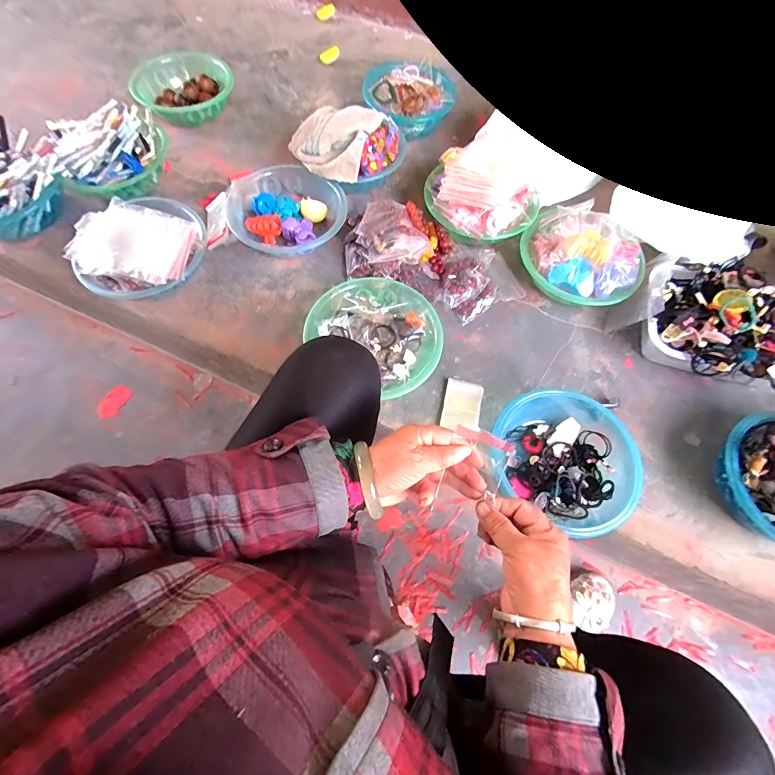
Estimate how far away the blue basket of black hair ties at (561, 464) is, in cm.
62.5
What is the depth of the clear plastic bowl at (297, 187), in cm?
80.7
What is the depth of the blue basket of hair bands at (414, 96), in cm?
96.2
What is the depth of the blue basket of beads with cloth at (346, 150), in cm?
85.0
